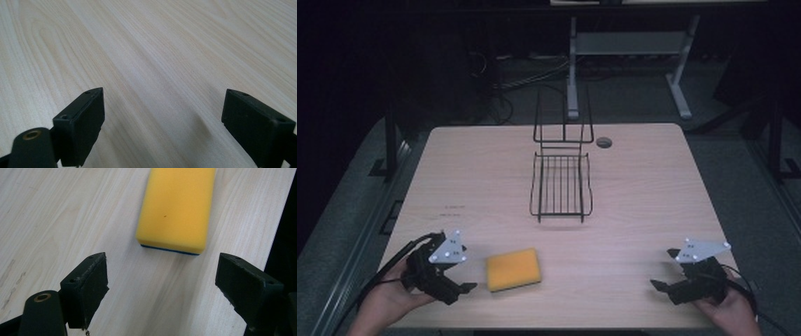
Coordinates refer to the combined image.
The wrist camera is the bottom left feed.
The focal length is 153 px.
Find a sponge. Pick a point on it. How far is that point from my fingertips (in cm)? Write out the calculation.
Where the fingertips would meet: pixel (161, 262), depth ≈ 11.4 cm
Sponge: pixel (177, 208), depth ≈ 15.3 cm
Ahead = object depth - fingertip depth = 15.3 - 11.4 = 3.9 cm
Right of the fingertips ≈ 2.0 cm
Down from the fingertips ≈ -5.2 cm
Total distance = √(ahead² + right² + down²) = √(3.9² + 2.0² + (-5.2)²) = 6.8 cm
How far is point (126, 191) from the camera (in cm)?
20.7
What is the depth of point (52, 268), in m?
0.197
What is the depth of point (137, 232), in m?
0.154
